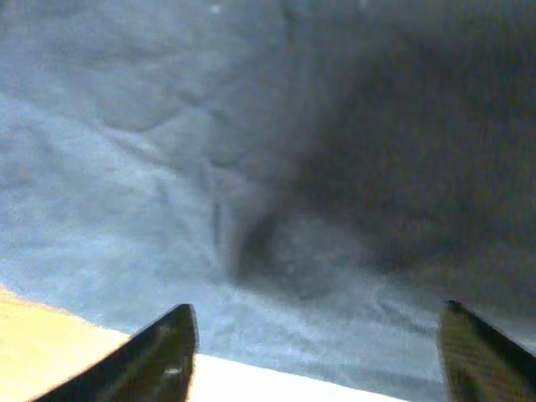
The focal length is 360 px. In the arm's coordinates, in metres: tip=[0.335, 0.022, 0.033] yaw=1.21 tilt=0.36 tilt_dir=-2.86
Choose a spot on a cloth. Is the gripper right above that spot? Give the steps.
Cloth: pixel (329, 168)
Where the gripper would land: (340, 276)
Offset right in the picture ≈ -0.004 m
Offset up in the picture ≈ 0.041 m
Picture right, in the arm's axes = (cos(yaw), sin(yaw)) = (cos(1.21), sin(1.21)) = (0.353, 0.936)
Picture up, in the arm's axes = (-sin(yaw), cos(yaw)) = (-0.936, 0.353)
Move = offset right × picture right + offset up × picture up = -0.004 × (0.353, 0.936) + 0.041 × (-0.936, 0.353) = (-0.040, 0.011) m
Goal = tip + move = (0.335, 0.022) + (-0.040, 0.011) = (0.295, 0.033) m
Length of the move = √((-0.040)² + 0.011²) = 0.041 m
Lined up (within 0.02 m)? 0.041 ≥ 0.02, so no
